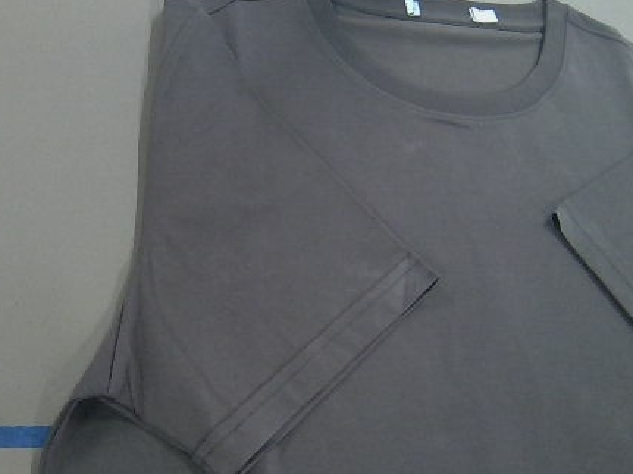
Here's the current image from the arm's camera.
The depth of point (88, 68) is 16 inches.
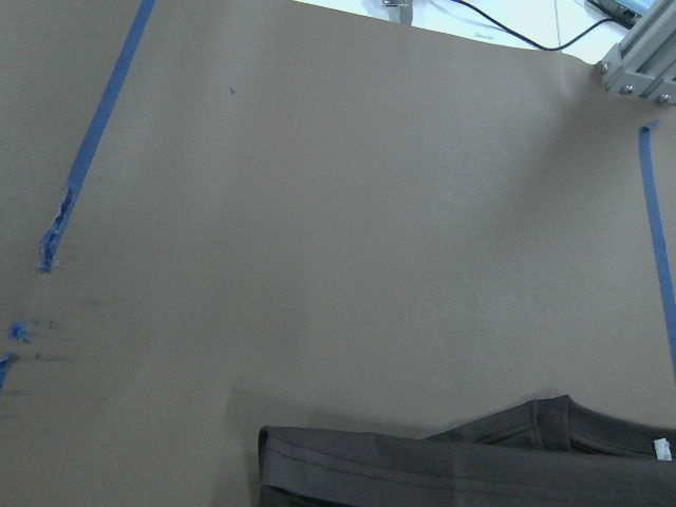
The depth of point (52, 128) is 13 inches.
